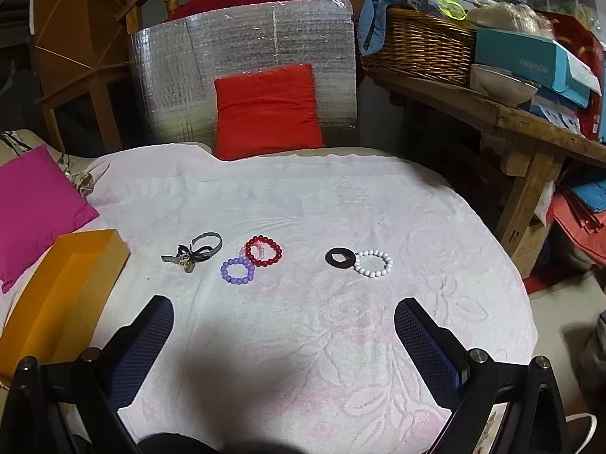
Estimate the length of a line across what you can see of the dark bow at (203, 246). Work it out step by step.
True size: about 10.0 cm
Opposite edges: (175, 264), (221, 236)
Size in the image = sqrt((221 - 175)^2 + (264 - 236)^2) = 54 px
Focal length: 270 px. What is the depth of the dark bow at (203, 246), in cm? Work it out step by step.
Depth = focal length * true size / size in the image = 270 * 10.0 / 54 = 50.0 cm
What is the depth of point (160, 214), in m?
0.60
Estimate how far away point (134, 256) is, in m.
0.48
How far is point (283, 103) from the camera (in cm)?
95.4
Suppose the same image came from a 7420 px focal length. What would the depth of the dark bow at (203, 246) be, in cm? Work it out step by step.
Depth = focal length * true size / size in the image = 7420 * 10.0 / 54 = 1374.1 cm
